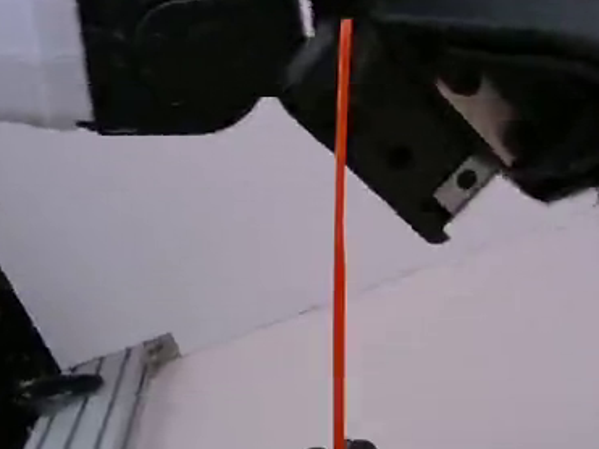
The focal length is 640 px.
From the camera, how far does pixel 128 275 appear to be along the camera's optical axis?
0.823 metres

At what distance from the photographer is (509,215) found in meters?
0.831

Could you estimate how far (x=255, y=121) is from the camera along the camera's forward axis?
765 millimetres

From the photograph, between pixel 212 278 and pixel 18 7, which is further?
pixel 212 278

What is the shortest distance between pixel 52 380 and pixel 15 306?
111.9 centimetres

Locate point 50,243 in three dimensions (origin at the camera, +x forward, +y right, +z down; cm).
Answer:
(80.4, -30.8, 2.4)

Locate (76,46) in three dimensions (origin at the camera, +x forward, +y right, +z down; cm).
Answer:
(22.2, -7.6, -6.1)

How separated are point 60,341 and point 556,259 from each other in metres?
0.647

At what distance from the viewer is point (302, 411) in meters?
0.663

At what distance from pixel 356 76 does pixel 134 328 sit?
2.492 feet

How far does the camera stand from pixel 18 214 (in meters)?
0.788

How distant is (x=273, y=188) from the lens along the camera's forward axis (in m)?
0.797

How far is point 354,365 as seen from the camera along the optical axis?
70.4cm

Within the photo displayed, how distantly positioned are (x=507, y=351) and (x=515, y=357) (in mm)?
14

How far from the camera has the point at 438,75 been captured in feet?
0.457

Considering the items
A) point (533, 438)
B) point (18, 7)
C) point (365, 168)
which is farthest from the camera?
point (533, 438)

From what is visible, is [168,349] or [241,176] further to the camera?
[168,349]

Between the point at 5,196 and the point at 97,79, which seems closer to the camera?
the point at 97,79

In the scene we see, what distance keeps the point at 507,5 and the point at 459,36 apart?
0.038 ft

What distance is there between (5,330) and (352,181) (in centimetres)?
139.5

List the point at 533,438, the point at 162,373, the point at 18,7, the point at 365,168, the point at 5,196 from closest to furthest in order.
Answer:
the point at 365,168 < the point at 18,7 < the point at 533,438 < the point at 5,196 < the point at 162,373

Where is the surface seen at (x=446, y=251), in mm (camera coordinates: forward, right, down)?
(838, 197, 36)

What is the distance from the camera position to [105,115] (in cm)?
23.0
